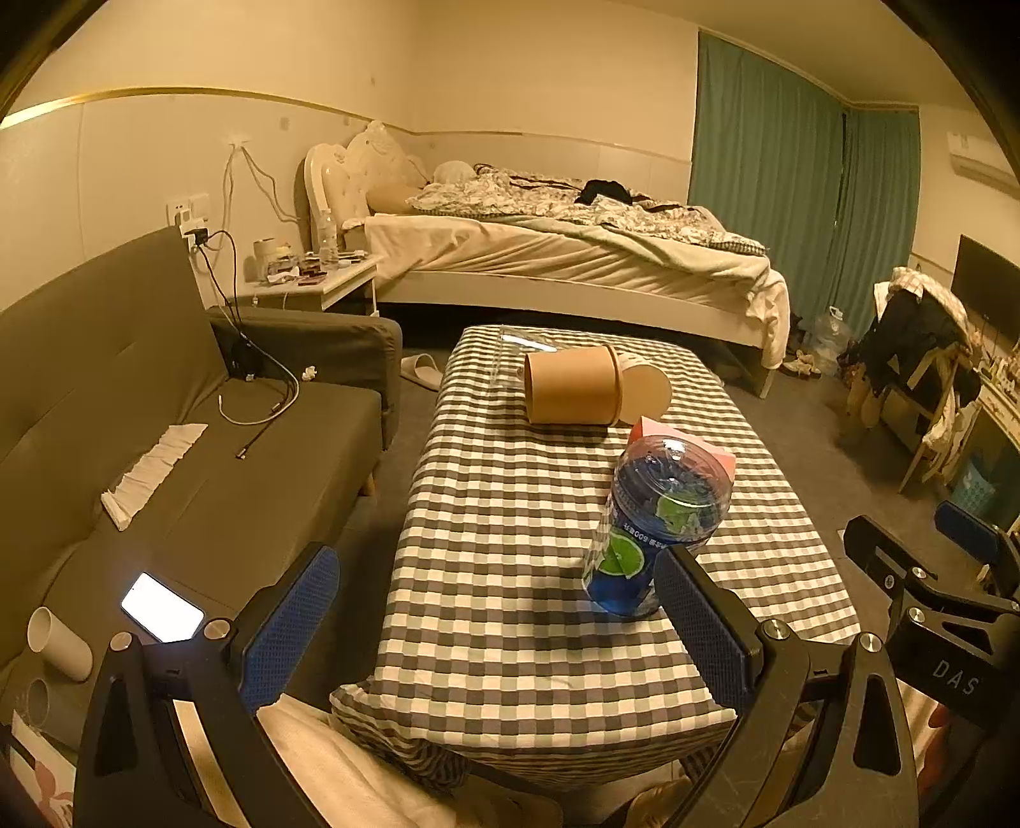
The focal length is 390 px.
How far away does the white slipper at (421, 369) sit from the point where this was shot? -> roughly 1516 mm
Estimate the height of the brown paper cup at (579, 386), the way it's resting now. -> roughly 79 mm
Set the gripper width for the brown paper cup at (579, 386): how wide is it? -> roughly 92 mm
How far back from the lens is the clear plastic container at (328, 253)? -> roughly 1075 mm
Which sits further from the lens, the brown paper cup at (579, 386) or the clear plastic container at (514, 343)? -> the clear plastic container
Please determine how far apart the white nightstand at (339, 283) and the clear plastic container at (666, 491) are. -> roughly 1144 mm
